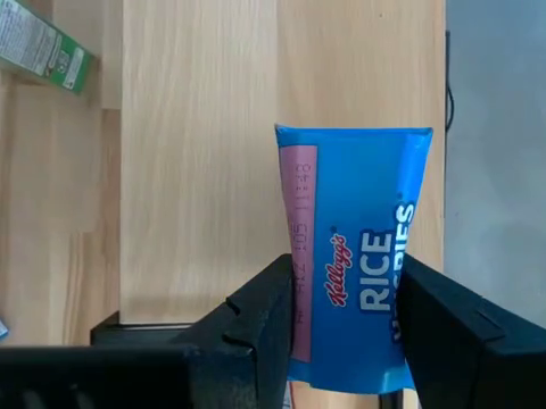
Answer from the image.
Looking at the blue box at (356, 256) and pixel (479, 83), the one further back is pixel (479, 83).
Looking through the camera, pixel (476, 238) is about 123.4 centimeters away.
The estimated depth of pixel (213, 88) from the camera is 22.2 centimeters.
Relative to the camera, pixel (67, 290) sits at a depth of 36.7 centimeters.
The range from the camera to pixel (307, 116) is 22.3 centimeters.
Pixel (513, 257) appears at a camera distance of 123.6 centimeters.
